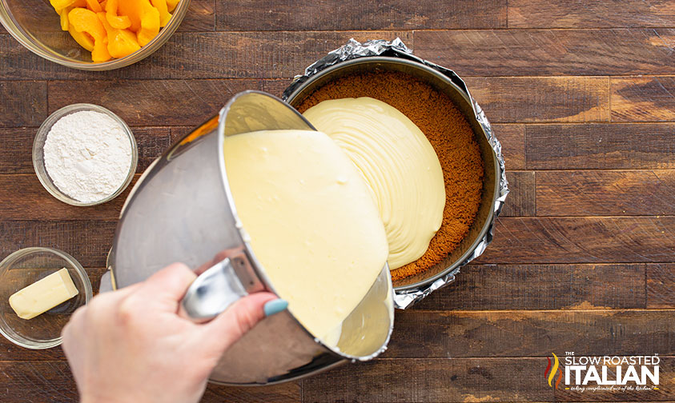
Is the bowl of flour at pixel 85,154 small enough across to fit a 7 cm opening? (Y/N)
N
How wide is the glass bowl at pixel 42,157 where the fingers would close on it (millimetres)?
116 mm
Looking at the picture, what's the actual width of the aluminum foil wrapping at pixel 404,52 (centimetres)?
26.2 cm
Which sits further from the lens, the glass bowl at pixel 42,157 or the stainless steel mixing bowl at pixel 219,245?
The glass bowl
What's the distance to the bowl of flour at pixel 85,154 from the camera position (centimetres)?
70.8 cm
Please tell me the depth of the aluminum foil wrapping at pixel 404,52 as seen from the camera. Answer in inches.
26.5 in
